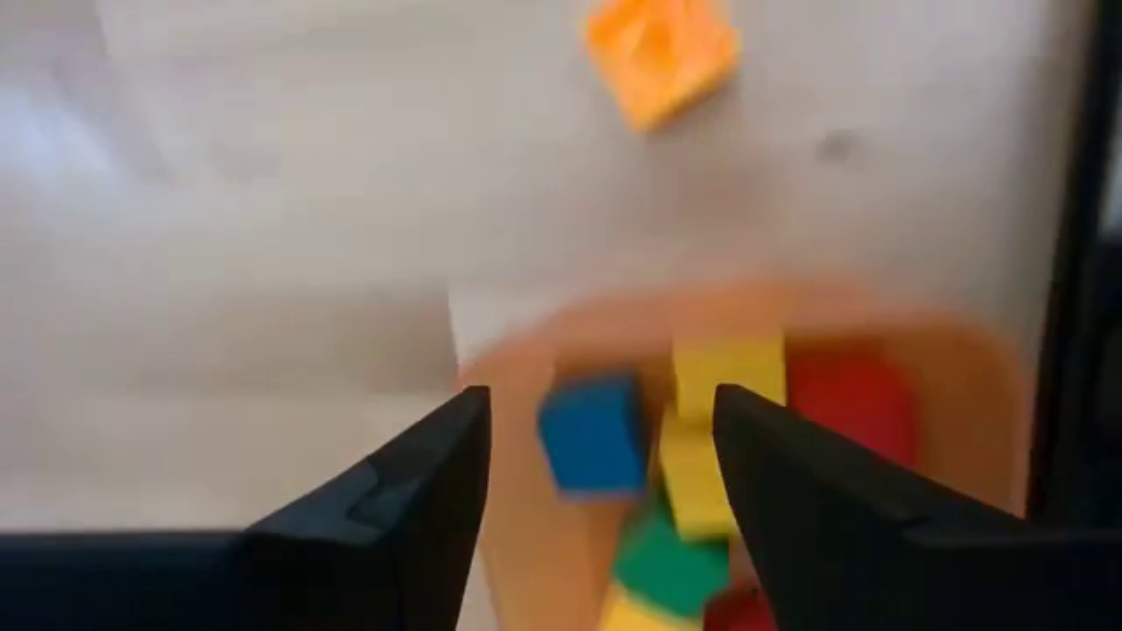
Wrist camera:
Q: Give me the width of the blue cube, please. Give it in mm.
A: 33
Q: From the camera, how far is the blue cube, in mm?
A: 175
